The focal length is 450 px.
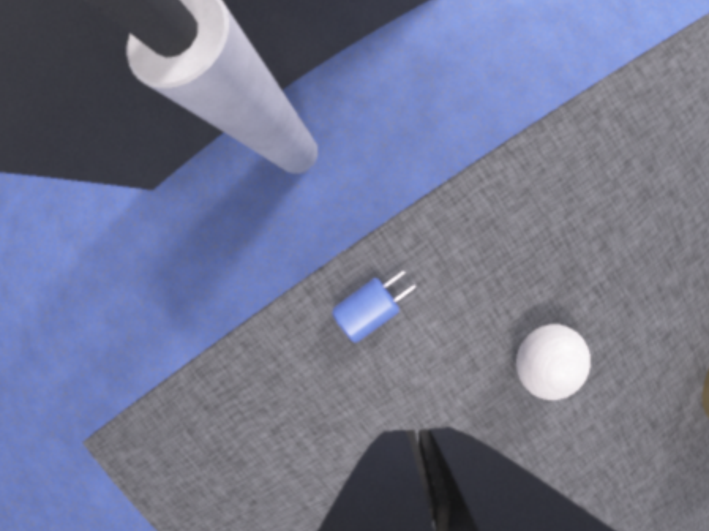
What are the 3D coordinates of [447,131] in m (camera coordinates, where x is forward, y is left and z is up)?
(0.910, -0.197, 0.287)

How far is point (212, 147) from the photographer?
92.8 cm

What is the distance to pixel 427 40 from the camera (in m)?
0.891

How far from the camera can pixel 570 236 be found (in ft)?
1.060

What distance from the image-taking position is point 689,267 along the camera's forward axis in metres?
0.321

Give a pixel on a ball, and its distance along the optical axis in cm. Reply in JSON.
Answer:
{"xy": [553, 362], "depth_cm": 27.9}

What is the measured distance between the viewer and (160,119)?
0.675m

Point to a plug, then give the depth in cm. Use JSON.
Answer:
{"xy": [367, 308], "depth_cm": 30.8}

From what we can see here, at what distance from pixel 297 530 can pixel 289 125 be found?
49.9 cm

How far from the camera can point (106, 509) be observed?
103.2cm

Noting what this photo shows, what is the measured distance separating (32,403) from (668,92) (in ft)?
4.927

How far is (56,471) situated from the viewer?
102.7cm

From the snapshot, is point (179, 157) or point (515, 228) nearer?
point (515, 228)

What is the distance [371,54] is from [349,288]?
74.1 cm

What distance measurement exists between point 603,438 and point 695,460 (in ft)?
0.461

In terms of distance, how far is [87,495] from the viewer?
3.378 ft

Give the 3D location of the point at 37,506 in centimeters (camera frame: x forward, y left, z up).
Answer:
(104.7, 105.1, -77.3)
